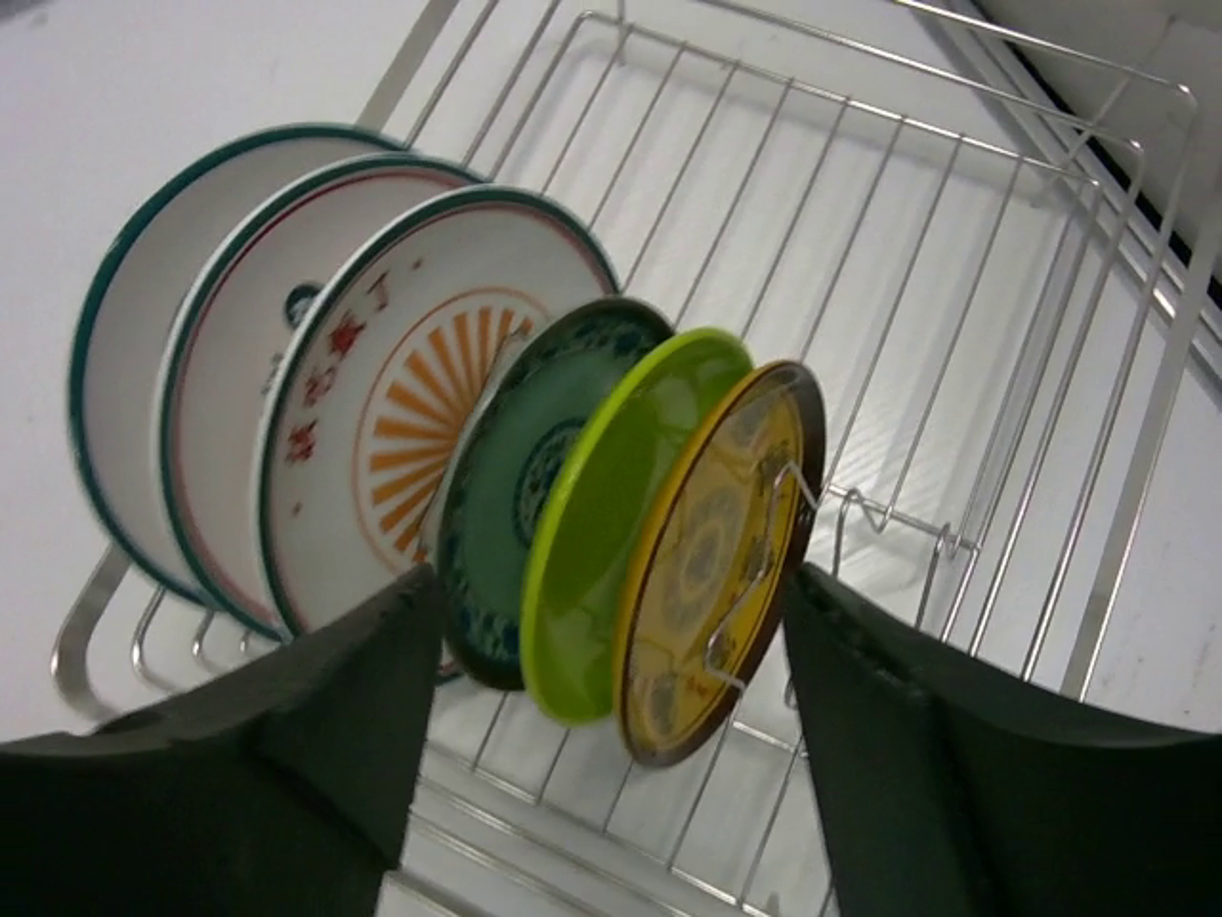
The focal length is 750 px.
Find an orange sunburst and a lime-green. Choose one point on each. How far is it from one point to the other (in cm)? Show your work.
Orange sunburst: pixel (392, 392), depth: about 23.4 cm
Lime-green: pixel (621, 518), depth: about 23.2 cm
Offset across the image: about 8.1 cm
Depth offset = 23.4 - 23.2 = 0.2 cm
Straight-line distance = sqrt(offset across the image^2 + depth offset^2) = sqrt(8.1^2 + 0.2^2) = 8.1 cm
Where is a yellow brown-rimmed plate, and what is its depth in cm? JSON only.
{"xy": [716, 554], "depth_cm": 25.8}
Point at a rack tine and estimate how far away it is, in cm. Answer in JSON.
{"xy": [772, 514], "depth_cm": 27.8}
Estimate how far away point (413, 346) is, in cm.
23.5
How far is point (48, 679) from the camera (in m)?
0.346
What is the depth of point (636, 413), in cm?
22.4
